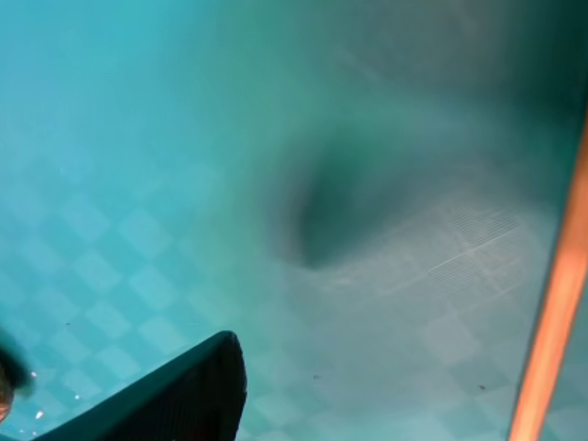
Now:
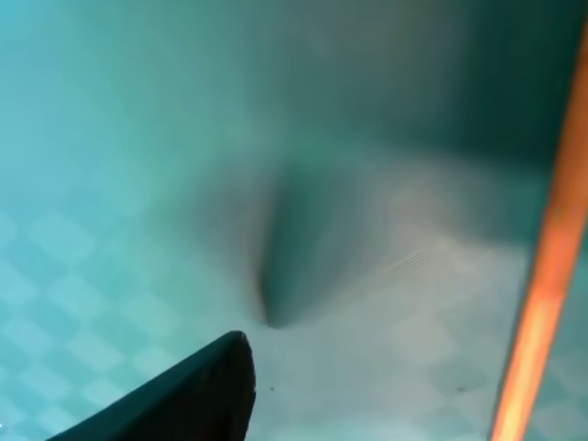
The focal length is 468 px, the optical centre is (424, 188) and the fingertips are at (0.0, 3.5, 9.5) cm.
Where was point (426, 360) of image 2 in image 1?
[452, 359]
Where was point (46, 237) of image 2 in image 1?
[131, 232]
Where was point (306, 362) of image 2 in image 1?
[344, 352]
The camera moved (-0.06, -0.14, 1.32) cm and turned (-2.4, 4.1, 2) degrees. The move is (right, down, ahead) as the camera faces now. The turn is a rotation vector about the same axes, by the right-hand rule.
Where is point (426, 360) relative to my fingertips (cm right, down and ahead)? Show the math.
In image 1: (452, 359)
Lens distortion: small
Without the rotation = (452, 359) rotated by (2.4, -4.1, -2) degrees = (424, 336)
Parallax in y = 336 - 360 = -24 px
Pixels from centre = 336 - 188 = 148 px
Depth = (focal length * move down - pixels from centre * move ahead) / parallax = (468 * (-0.14) - 148 * 1.32) / (-24) = (-65.52 - 195.36) / (-24) = -260.88 / (-24) = 10.9 cm
Right of the camera = (x - centre x) * depth / focal length = (426 - 424) * 10.9 / 468 = 0.0 cm
Down from the camera = (y - centre y) * depth / focal length = (360 - 188) * 10.9 / 468 = 4.0 cm
Offset = (right, down, depth) - fingertips = (0.0, 4.0, 10.9) - (0.0, 3.5, 9.5) = (0.0, 0.5, 1.4) cm
Would closing now pinch that exact spot? maybe
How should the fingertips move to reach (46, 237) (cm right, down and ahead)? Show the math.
In image 1: (131, 232)
Lens distortion: small
Without the rotation = (131, 232) rotated by (2.4, -4.1, -2) degrees = (85, 225)
Parallax in x = 85 - 46 = 39 px
Pixels from centre = 85 - 424 = -339 px
Depth = (focal length * move right - pixels from centre * move ahead) / parallax = (468 * (-0.06) - (-339) * 1.32) / 39 = (-28.08 - (-447.48)) / 39 = 419.4 / 39 = 10.8 cm
Right of the camera ≈ -8.9 cm
Down from the camera ≈ 1.2 cm
Offset = (right, down, depth) - fingertips = (-8.9, 1.2, 10.8) - (0.0, 3.5, 9.5) = (-8.9, -2.3, 1.3) cm
Would closing now pinch that exact spot? no
